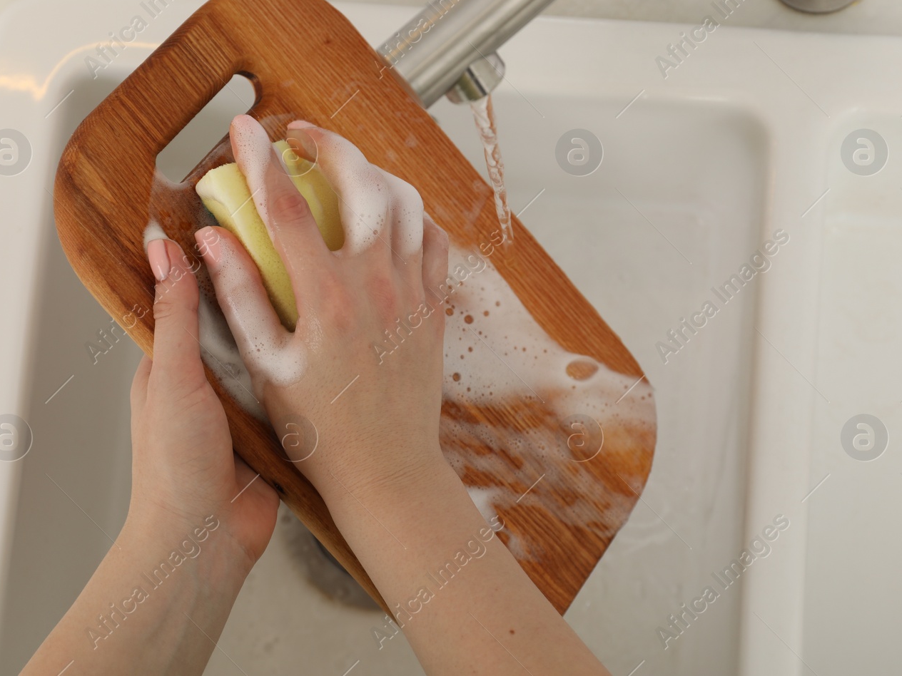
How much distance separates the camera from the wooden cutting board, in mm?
571 millimeters

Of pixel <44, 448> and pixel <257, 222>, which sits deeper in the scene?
Pixel <44, 448>

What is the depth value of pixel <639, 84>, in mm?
631 millimeters

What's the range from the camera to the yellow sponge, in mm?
528 millimeters

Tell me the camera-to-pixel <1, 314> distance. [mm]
605 millimeters

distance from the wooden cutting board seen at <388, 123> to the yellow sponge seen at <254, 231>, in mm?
90 millimeters

